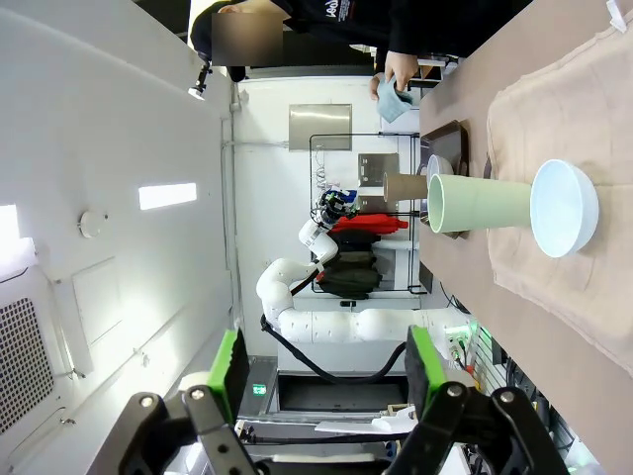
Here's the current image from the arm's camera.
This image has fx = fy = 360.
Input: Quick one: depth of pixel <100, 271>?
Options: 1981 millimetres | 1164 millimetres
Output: 1981 millimetres
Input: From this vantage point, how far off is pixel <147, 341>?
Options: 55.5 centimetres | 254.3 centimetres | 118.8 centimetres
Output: 254.3 centimetres
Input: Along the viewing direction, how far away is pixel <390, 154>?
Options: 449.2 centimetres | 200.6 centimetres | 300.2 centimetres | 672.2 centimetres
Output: 449.2 centimetres
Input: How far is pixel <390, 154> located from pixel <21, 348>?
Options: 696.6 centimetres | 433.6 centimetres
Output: 433.6 centimetres
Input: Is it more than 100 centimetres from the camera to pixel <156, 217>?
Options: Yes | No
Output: Yes
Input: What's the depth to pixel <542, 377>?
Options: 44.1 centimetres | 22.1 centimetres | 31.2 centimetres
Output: 44.1 centimetres
